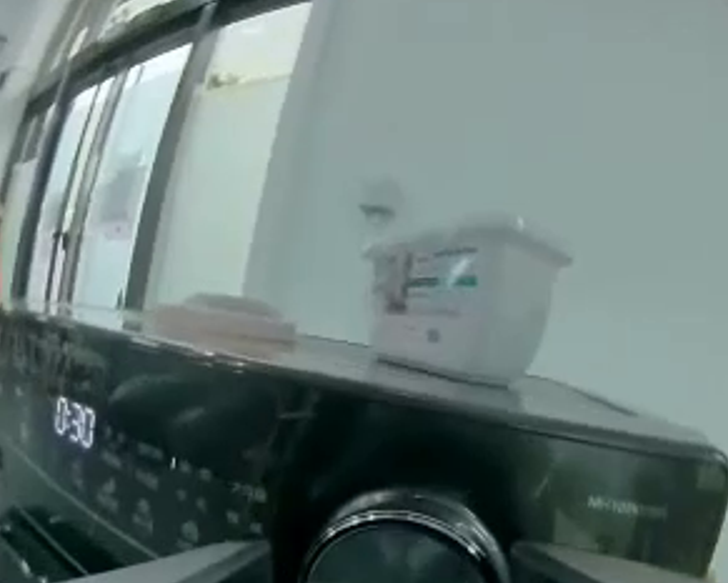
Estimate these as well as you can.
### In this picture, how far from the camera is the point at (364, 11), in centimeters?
118.2

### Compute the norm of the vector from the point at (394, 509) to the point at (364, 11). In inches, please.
58.7

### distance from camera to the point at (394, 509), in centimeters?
10.2

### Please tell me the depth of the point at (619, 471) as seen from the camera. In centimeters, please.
9.0

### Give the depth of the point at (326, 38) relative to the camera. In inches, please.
48.0

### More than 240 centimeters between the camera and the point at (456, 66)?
Nope

